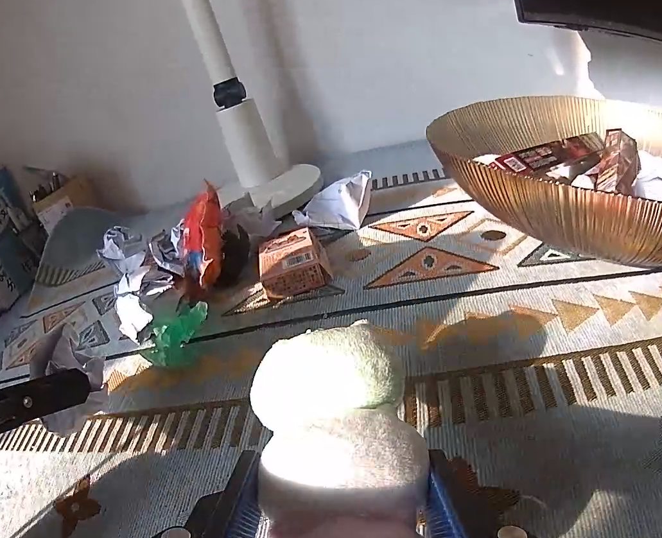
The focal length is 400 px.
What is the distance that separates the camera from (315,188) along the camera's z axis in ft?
1.297

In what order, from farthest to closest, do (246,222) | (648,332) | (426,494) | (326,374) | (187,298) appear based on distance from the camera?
(246,222) → (187,298) → (648,332) → (326,374) → (426,494)

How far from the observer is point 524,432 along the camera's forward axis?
0.136 m

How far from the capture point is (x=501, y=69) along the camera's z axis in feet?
1.343

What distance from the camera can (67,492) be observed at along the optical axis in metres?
0.164

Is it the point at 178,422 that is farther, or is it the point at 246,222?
the point at 246,222

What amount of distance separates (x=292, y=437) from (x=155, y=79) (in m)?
0.513

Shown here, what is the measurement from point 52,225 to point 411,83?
1.664ft

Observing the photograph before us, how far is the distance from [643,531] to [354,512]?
0.110m

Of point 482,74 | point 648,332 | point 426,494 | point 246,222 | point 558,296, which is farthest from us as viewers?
point 482,74

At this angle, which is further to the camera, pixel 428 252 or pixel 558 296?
pixel 428 252

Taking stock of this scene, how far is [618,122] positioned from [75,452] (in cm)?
52.0

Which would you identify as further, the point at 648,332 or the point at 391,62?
the point at 391,62

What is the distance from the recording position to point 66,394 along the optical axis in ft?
0.517

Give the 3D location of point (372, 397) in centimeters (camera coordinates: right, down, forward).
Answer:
(1.2, 3.7, 11.0)

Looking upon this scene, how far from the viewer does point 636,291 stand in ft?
0.603

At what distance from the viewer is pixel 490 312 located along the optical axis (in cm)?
20.1

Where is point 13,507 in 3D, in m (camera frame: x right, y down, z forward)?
(-0.211, 0.137, 0.159)

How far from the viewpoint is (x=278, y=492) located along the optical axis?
0.090 m

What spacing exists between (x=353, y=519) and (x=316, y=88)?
18.43 inches

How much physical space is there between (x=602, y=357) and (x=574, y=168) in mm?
127

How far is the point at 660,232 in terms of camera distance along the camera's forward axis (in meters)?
0.139

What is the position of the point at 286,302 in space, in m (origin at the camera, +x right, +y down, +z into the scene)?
(-0.029, 0.022, 0.256)
